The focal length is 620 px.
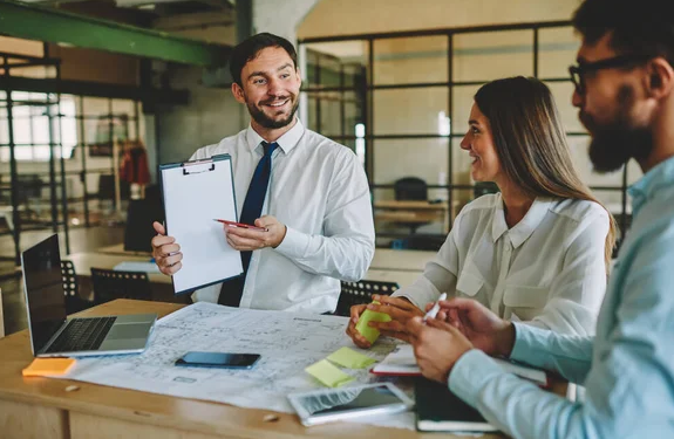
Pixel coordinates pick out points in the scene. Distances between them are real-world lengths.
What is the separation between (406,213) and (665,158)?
8.17m

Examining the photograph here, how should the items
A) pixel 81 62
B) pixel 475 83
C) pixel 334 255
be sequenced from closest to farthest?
pixel 334 255 → pixel 475 83 → pixel 81 62

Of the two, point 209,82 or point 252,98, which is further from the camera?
point 209,82

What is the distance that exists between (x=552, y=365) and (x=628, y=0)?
0.85m

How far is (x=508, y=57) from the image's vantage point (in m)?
9.20

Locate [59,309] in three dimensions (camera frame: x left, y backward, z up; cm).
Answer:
(91, -203, -29)

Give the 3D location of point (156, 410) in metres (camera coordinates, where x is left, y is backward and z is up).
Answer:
(0.41, -1.42, -0.44)

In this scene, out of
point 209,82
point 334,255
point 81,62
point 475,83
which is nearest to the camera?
point 334,255

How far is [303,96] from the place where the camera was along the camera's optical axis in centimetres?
825

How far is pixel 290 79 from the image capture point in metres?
2.62

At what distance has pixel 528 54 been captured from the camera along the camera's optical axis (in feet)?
29.8

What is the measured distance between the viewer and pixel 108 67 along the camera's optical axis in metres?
13.8

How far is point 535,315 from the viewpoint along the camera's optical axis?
74.9 inches

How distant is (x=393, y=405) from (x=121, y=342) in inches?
36.2

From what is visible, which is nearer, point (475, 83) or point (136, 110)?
point (475, 83)

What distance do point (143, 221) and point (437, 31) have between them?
5047 millimetres

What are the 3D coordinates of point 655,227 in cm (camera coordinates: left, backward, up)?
(-55, -107, -1)

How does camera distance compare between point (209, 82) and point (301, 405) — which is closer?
point (301, 405)

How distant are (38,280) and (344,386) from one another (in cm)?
96

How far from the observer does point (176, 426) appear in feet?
4.59

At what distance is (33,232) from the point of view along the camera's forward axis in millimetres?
12442

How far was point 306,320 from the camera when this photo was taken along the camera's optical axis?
216 centimetres

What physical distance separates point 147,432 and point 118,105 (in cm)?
1385
